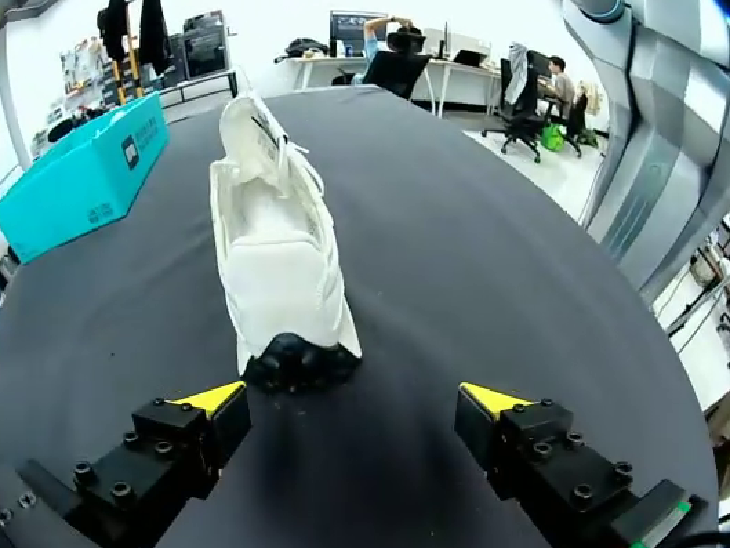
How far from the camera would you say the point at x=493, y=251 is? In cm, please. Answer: Somewhere near 29.8 centimeters.
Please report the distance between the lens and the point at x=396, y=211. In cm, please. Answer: It's about 33.7 centimeters away.
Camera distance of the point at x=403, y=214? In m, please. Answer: Approximately 0.333 meters.
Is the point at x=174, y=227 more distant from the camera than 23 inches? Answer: No
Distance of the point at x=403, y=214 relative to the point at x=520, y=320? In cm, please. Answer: ~17.6 centimeters
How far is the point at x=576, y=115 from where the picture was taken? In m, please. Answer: I'd say 2.562 meters.
